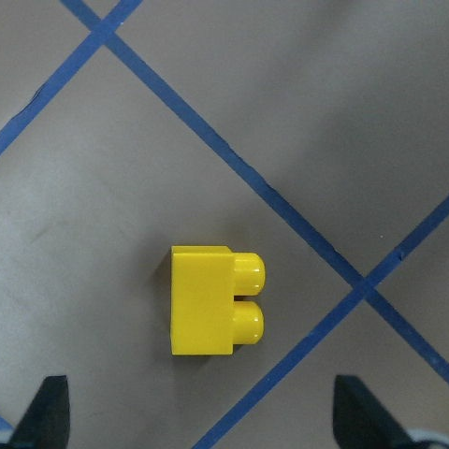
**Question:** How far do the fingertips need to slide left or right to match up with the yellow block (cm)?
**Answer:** 1.1 to the right

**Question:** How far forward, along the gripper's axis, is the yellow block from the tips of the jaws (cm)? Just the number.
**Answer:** 10.1

